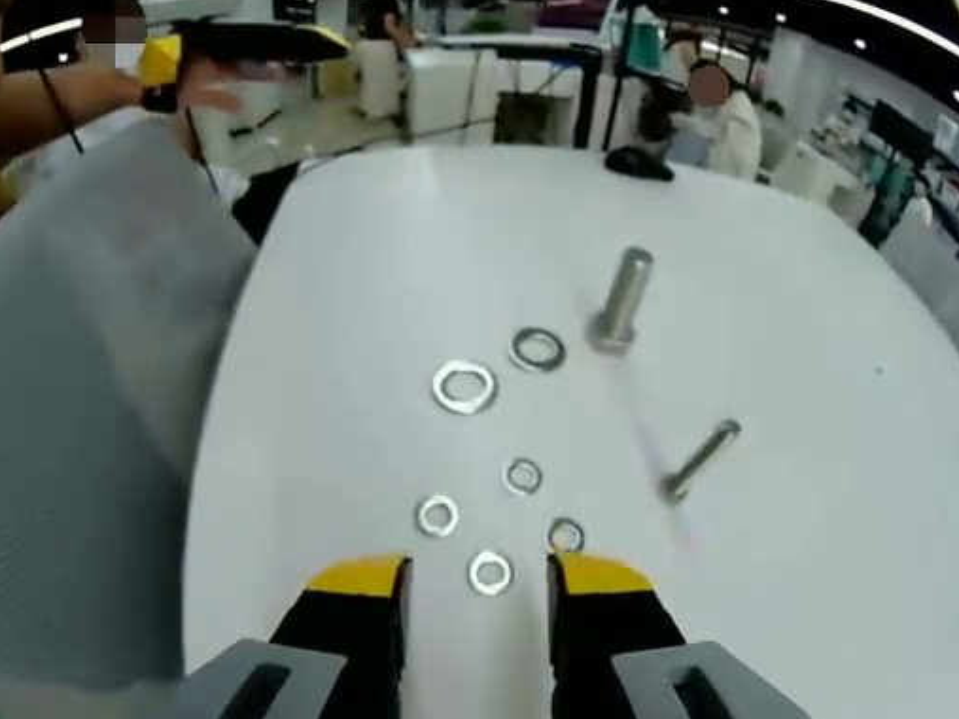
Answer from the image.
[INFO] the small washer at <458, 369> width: 34 mm.
